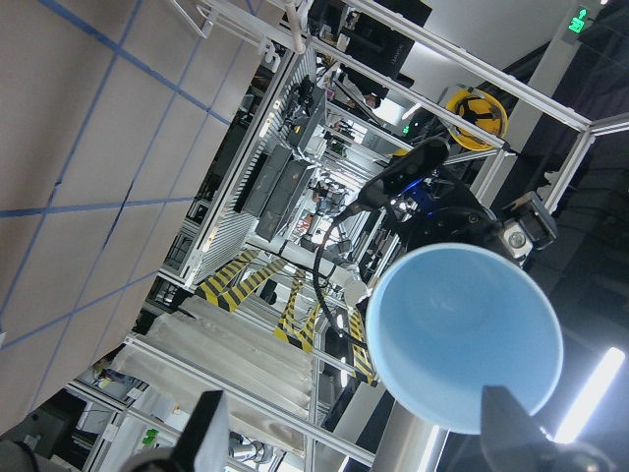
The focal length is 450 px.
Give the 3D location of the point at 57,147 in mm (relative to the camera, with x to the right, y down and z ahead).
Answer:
(-331, -112, 575)

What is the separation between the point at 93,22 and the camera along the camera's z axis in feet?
1.709

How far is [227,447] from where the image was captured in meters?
0.148

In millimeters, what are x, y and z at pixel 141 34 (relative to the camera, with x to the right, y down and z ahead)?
(-245, -277, 626)

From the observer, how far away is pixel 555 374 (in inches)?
10.23

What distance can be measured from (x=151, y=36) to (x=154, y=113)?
0.540ft

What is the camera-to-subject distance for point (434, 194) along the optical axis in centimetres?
40.2

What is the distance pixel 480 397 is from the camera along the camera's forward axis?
0.941 feet

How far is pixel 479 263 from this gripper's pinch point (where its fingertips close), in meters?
0.165

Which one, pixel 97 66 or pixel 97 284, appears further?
pixel 97 284

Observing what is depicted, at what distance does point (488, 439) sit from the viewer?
145 millimetres

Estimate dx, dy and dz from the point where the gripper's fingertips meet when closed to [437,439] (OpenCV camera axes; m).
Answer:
(0.138, 0.198, 0.411)

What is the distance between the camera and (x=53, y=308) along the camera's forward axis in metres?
0.807

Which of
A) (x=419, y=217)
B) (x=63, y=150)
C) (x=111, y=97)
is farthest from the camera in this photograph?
(x=111, y=97)

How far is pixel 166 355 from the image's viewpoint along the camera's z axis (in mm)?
1518

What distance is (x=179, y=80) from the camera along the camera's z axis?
2.693 feet

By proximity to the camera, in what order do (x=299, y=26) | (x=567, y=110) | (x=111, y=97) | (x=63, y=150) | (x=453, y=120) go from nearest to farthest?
(x=63, y=150) → (x=111, y=97) → (x=299, y=26) → (x=567, y=110) → (x=453, y=120)

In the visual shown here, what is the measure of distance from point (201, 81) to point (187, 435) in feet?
2.992

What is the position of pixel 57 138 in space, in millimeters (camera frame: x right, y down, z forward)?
(-326, -121, 566)

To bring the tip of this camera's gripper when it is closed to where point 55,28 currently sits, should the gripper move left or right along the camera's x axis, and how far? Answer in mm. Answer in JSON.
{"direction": "left", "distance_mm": 285}

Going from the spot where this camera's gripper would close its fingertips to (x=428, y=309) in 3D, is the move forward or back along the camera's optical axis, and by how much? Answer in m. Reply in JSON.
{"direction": "forward", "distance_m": 0.161}

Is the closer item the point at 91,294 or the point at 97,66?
the point at 97,66

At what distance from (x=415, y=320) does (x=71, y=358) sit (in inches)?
38.13

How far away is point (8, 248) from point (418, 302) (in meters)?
0.539

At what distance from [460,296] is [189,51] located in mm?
692

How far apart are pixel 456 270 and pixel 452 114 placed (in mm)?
1764

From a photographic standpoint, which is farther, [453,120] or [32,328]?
[453,120]
